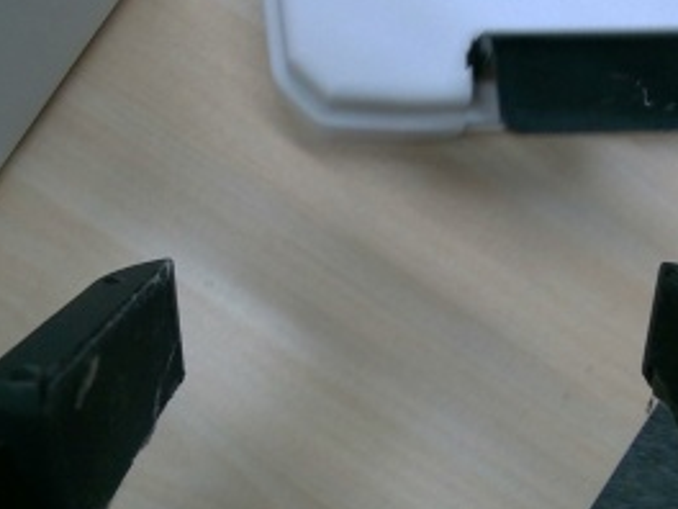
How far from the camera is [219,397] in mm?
179

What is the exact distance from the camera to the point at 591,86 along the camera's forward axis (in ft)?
0.444

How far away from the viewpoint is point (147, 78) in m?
0.176

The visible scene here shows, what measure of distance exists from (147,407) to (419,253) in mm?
109

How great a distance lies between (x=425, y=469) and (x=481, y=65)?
0.124 m

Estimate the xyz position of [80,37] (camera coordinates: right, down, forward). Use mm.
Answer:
(-75, -63, 165)

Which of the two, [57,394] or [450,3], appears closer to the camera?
[57,394]

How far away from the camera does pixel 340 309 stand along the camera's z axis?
17.8 cm

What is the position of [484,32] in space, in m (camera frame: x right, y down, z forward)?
(0.039, -0.059, 0.145)

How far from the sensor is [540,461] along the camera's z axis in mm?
179

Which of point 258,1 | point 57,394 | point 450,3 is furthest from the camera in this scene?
point 258,1

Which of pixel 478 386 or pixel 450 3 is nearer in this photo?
pixel 450 3

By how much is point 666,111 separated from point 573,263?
58 millimetres

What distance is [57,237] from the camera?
0.177 metres

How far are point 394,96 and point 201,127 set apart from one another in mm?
63

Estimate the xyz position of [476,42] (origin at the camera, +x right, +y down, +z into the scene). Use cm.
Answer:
(3.7, -5.7, 14.6)

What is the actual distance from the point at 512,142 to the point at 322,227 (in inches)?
2.63

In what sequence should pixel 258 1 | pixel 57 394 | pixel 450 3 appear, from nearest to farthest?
1. pixel 57 394
2. pixel 450 3
3. pixel 258 1

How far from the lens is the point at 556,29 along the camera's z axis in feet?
0.486

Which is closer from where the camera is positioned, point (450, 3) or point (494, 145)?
point (450, 3)

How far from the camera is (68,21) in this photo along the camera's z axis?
0.506ft

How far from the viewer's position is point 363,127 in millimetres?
160
